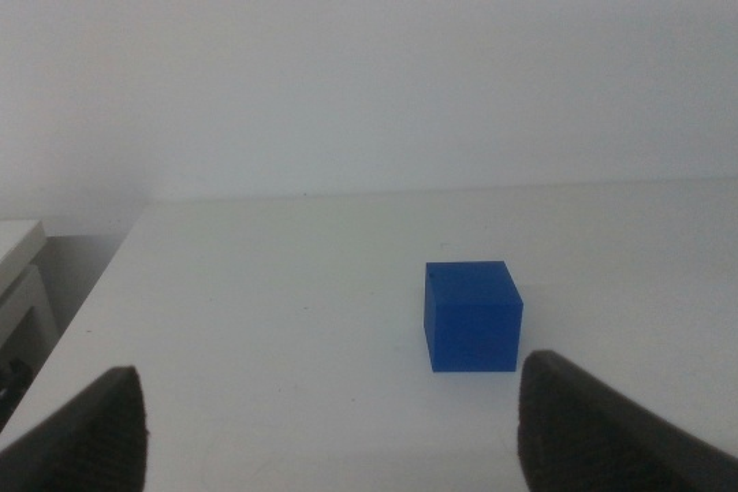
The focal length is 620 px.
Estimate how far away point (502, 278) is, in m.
0.39
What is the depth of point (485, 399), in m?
0.36
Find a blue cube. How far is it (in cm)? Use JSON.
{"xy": [473, 308], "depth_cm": 36.4}
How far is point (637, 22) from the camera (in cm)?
56.3
